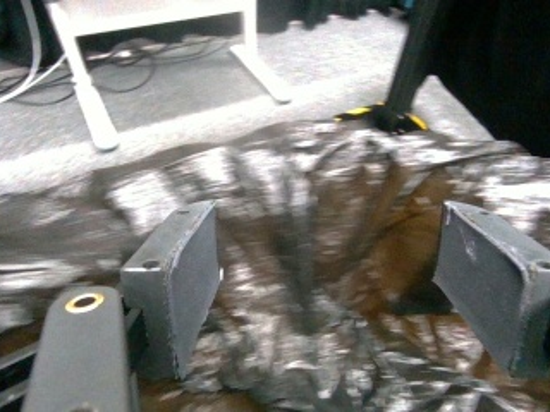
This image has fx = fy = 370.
Give me the range from the camera to point (x=514, y=301).
(1) 6.9 centimetres
(2) 3.4 centimetres
1
Are the camera and point (x=167, y=308) separated by more than 15 centimetres?
(1) Yes
(2) No
2
Not the pixel distance, the real one: how far is point (x=167, y=308) from point (x=514, y=301)?
(1) 1.8 centimetres
(2) 1.0 centimetres
(3) 6.6 centimetres
(4) 3.5 centimetres
3
ok so point (x=430, y=18) and point (x=167, y=287), which one is further away from the camera in this shot
(1) point (x=167, y=287)
(2) point (x=430, y=18)
2
How far do you reckon point (x=430, y=18) is from point (x=158, y=122)?
(1) 103.8 centimetres
(2) 957.5 centimetres
(3) 217.7 centimetres
(4) 456.5 centimetres
1
i need the depth for point (x=284, y=141)
(1) 12.4 centimetres
(2) 6.3 centimetres
(3) 8.8 centimetres
(4) 4.5 centimetres
1
Compute the depth of point (x=158, y=122) in camera coordinates.
(1) 147.1 centimetres
(2) 82.1 centimetres
1
Estimate depth: point (x=52, y=126).
(1) 81.4 centimetres
(2) 143.0 centimetres
2
